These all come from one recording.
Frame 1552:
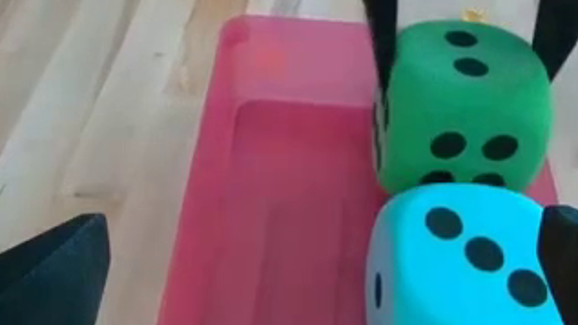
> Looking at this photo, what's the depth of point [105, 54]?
0.440 meters, roughly.
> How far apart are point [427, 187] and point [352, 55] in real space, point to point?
They're about 0.141 meters apart.
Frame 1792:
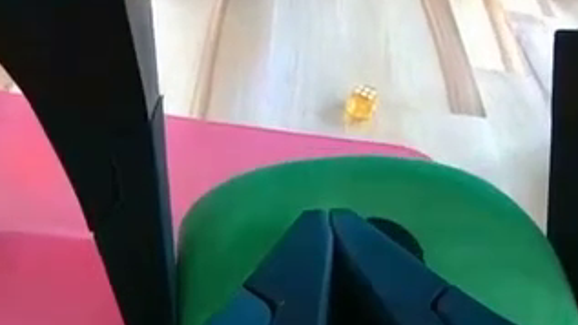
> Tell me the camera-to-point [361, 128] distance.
Estimated at 0.327 meters.
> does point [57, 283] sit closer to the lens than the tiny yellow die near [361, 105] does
Yes.
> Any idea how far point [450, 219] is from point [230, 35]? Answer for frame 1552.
Around 0.190 meters.
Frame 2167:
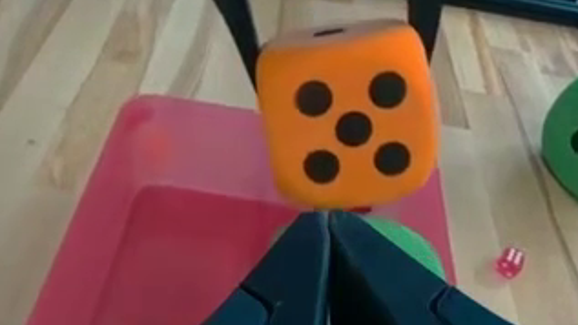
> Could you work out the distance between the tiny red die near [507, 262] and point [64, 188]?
Roughly 0.282 meters in a straight line.
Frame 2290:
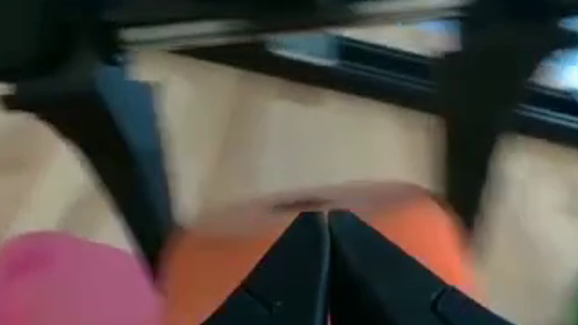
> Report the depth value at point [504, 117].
I'd say 0.159 meters.
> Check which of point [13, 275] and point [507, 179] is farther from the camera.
I think point [507, 179].
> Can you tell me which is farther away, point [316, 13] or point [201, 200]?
I'd go with point [201, 200].
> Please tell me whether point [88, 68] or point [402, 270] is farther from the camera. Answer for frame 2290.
Point [88, 68], by depth.
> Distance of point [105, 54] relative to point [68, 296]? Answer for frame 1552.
0.379 meters
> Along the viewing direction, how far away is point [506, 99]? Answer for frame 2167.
0.519 meters from the camera.
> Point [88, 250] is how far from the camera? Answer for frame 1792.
The depth is 0.243 meters.
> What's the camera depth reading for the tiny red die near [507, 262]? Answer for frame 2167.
Looks like 0.377 meters.
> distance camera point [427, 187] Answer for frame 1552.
Depth: 0.280 meters.
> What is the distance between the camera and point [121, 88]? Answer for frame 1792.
It's about 0.081 meters away.
